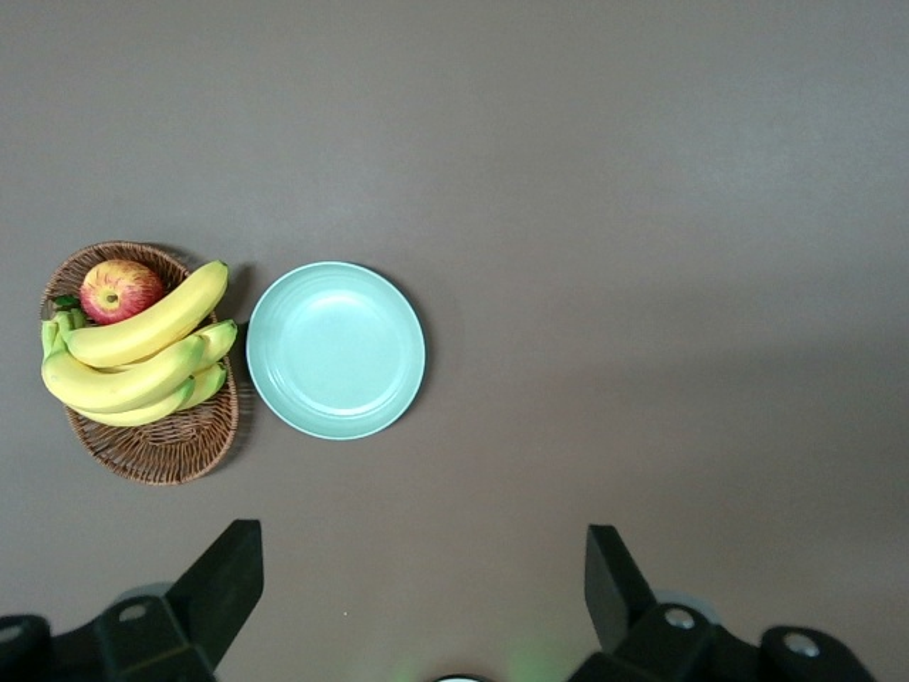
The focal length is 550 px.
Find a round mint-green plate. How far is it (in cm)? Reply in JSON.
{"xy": [335, 347], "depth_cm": 62.2}
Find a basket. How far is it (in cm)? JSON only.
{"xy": [172, 451], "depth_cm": 64.4}
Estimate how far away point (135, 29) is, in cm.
57.3
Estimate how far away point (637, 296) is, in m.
0.60
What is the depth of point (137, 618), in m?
0.10
